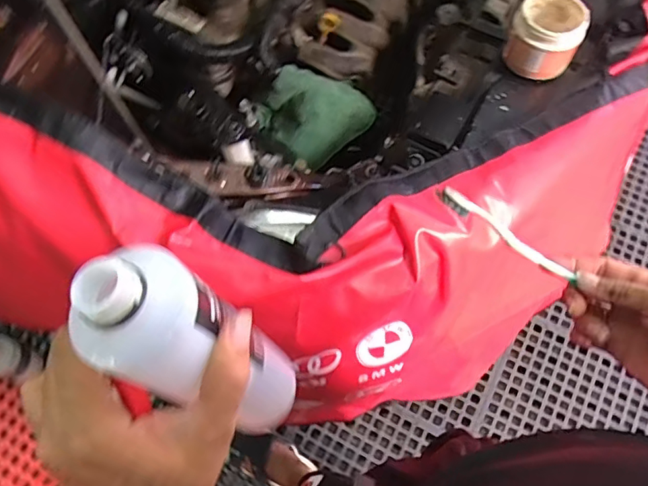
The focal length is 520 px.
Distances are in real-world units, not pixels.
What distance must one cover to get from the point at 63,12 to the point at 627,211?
1.60 m

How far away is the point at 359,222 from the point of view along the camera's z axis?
638 mm

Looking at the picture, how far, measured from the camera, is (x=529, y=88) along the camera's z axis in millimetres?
817

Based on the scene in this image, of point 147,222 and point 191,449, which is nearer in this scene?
point 191,449

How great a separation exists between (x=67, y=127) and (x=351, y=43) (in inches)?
20.38

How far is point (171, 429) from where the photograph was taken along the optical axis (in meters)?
0.27

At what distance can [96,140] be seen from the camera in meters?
0.56

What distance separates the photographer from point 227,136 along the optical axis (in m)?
0.72

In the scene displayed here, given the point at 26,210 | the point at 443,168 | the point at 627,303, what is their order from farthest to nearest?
1. the point at 443,168
2. the point at 26,210
3. the point at 627,303

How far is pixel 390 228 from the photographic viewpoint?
637 mm

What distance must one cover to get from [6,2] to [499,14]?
2.480ft

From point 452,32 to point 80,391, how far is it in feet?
2.79

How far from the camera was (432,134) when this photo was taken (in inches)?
31.11

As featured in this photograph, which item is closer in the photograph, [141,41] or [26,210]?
[26,210]

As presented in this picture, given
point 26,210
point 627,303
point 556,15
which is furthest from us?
point 556,15

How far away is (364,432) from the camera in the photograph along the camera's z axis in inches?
33.51

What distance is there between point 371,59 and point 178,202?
52.7 centimetres

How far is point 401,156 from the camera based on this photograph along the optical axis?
2.618ft

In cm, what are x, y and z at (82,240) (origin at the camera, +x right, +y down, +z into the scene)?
(-26.9, -0.3, 57.5)

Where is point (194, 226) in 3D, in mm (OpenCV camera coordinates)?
(-147, -18, 586)

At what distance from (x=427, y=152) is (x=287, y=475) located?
820 millimetres

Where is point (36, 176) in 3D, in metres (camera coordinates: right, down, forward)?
(-0.317, -0.073, 0.567)
